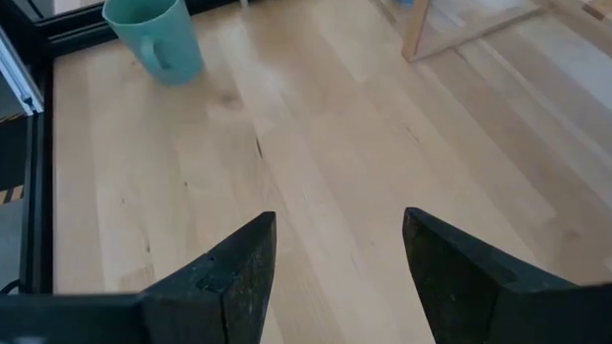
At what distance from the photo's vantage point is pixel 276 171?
35.1cm

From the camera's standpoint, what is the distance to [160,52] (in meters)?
0.373

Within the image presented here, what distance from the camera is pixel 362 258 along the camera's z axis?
298 mm

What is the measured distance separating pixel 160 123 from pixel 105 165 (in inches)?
3.07

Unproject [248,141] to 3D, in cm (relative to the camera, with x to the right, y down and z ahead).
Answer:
(-6.6, -3.5, 37.4)

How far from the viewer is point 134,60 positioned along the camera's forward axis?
46.5 centimetres

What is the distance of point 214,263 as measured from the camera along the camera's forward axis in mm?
67

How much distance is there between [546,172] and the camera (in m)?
0.324

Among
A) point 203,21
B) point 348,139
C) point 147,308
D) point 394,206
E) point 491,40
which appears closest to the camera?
point 147,308

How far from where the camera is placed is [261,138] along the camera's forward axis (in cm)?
37.5

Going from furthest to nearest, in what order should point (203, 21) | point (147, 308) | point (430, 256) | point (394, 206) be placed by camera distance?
point (203, 21)
point (394, 206)
point (430, 256)
point (147, 308)

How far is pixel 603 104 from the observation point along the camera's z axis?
1.177 feet

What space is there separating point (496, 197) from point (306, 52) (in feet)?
0.967

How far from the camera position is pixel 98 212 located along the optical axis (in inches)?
13.59

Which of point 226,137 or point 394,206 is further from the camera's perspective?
point 226,137

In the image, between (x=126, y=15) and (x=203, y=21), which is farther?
(x=203, y=21)

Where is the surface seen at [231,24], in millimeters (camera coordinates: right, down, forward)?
(-112, -223, 486)

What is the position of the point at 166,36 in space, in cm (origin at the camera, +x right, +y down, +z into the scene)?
(-15.7, -15.3, 36.4)

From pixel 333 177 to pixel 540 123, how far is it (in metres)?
0.241

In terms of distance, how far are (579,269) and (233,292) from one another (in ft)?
1.115

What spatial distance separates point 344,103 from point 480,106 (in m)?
0.158

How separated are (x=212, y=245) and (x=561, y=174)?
0.359 m

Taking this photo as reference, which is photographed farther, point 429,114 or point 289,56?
point 289,56
